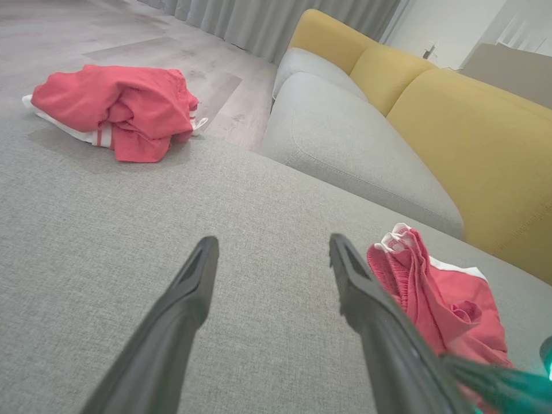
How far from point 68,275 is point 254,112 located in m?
1.71

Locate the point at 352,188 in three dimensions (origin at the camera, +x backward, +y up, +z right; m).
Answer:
(-0.681, 0.045, 0.185)

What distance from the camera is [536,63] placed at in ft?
3.91

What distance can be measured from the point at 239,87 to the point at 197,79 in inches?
14.06

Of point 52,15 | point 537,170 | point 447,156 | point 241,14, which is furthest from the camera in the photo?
point 241,14

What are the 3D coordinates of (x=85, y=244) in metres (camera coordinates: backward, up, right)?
(-0.206, -0.028, -0.143)

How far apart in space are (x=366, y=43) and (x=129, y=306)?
296.7 cm

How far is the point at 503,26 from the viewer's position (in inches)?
60.82

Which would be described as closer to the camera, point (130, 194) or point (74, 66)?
point (130, 194)

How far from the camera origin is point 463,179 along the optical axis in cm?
89.5

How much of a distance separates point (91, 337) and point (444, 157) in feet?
3.79

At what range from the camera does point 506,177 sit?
761 mm

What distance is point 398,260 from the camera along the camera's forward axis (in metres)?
0.26

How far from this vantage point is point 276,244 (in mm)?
285

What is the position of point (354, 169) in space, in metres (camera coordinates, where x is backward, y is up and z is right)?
(-0.688, 0.090, 0.190)

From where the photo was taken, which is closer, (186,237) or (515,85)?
(186,237)

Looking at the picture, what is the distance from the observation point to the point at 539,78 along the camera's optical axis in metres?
1.15

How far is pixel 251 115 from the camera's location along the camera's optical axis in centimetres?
170.9

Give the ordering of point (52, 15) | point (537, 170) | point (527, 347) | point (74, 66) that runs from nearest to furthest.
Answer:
1. point (527, 347)
2. point (537, 170)
3. point (74, 66)
4. point (52, 15)

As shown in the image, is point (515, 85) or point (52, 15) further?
point (52, 15)

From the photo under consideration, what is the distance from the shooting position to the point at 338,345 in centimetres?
22.4

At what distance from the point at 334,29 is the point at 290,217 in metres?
2.76

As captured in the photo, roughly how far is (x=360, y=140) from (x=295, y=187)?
1.586 feet
